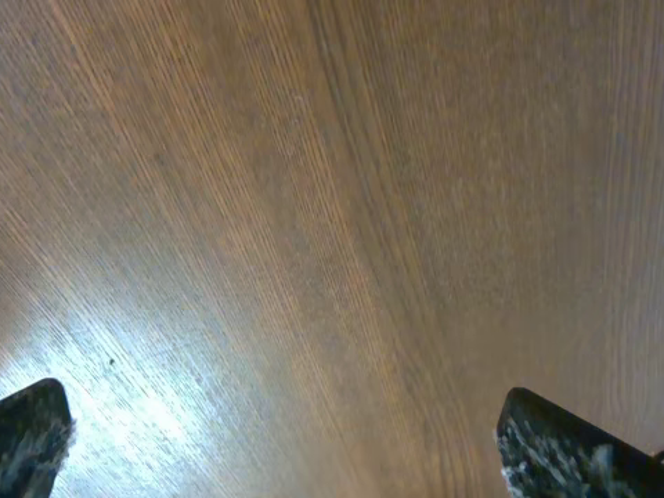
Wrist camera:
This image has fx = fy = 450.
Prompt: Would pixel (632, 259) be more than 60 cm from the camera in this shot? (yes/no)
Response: no

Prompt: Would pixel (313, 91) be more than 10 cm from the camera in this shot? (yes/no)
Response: yes

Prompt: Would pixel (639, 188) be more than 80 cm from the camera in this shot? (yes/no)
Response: no

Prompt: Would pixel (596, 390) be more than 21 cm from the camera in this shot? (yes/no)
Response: yes

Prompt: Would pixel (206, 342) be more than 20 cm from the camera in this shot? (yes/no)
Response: yes

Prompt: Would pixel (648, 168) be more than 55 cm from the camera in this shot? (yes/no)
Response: no

